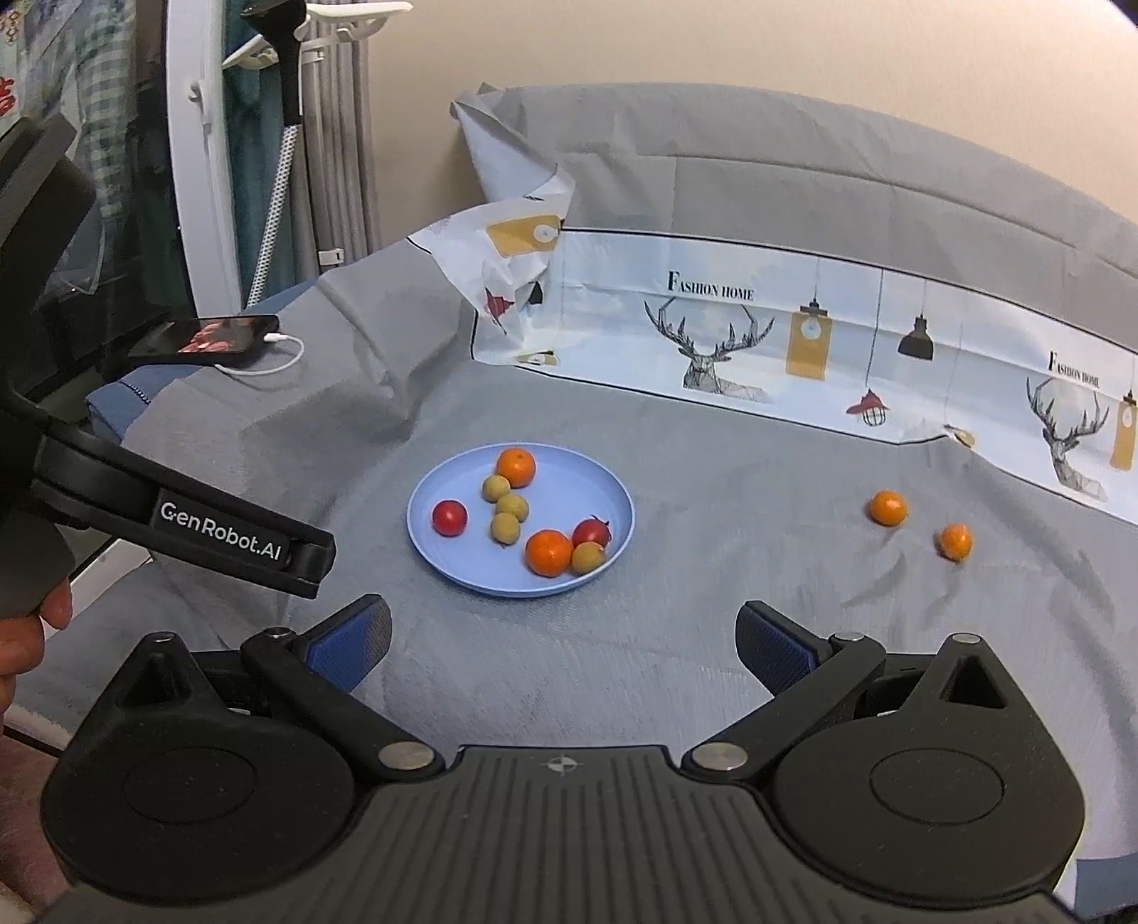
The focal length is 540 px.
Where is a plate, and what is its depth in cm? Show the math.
Position in the image: (570, 489)
Opposite edges: (407, 520), (634, 520)
Size in the image = 634 - 407 = 227 px
Physical size ≈ 19.5 cm
Depth = focal length * physical size / size in the image = 540 * 19.5 / 227 = 46.4 cm
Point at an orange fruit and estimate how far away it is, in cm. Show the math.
Position in the image: (547, 550)
Opposite edges: (524, 547), (571, 558)
Size in the image = sqrt((571 - 524)^2 + (558 - 547)^2) = 48 px
Physical size ≈ 3.8 cm
Depth = focal length * physical size / size in the image = 540 * 3.8 / 48 = 42.8 cm
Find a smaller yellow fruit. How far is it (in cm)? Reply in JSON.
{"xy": [511, 505], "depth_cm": 46.2}
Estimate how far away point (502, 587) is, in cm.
41.0
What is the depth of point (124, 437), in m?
0.305
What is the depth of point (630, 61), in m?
0.704
